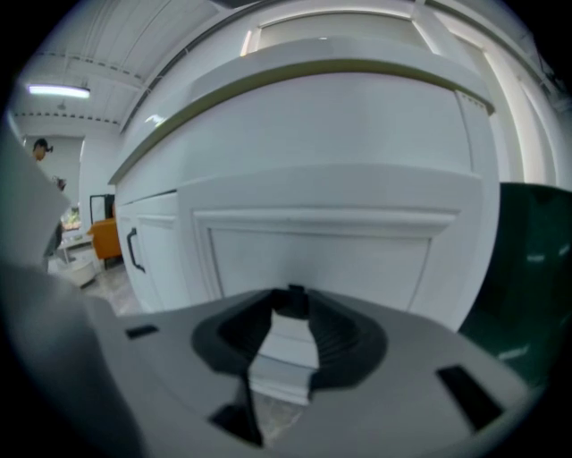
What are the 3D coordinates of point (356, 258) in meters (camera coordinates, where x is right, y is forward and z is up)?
(0.054, 0.098, -0.025)

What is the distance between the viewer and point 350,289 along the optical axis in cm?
10.2

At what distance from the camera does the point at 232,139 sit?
108mm

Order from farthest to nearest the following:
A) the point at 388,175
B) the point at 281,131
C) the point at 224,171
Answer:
the point at 224,171
the point at 281,131
the point at 388,175

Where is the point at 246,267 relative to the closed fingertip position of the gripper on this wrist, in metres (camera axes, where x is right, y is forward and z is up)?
(-0.031, 0.011, 0.016)

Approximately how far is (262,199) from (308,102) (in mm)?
88

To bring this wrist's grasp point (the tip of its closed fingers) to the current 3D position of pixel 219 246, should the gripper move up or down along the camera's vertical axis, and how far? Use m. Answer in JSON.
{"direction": "up", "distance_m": 0.034}

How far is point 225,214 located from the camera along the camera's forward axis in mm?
110

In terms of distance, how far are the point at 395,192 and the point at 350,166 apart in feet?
0.116

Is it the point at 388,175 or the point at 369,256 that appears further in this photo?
the point at 369,256

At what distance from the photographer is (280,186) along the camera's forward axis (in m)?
0.098

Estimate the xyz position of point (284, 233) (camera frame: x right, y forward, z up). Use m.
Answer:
(-0.003, 0.106, -0.006)

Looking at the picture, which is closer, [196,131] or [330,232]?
[330,232]

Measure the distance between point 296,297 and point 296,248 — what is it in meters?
0.039

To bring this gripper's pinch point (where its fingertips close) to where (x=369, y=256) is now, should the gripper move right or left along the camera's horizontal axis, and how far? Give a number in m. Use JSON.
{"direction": "right", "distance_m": 0.072}

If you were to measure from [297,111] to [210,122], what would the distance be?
97mm

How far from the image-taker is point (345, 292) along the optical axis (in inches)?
4.05

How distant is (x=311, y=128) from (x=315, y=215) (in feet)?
0.218

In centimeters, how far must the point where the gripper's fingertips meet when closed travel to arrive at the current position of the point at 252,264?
3.3

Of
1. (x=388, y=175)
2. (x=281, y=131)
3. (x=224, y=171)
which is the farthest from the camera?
(x=224, y=171)

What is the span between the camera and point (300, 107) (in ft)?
0.286

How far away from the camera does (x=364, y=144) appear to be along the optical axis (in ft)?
0.284

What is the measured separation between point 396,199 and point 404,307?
0.346ft

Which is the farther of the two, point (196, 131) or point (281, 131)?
point (196, 131)

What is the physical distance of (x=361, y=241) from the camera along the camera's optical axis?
0.315 ft

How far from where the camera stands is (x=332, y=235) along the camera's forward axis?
9.9 centimetres

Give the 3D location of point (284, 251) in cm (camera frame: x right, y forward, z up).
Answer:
(-0.3, 10.8, -2.0)
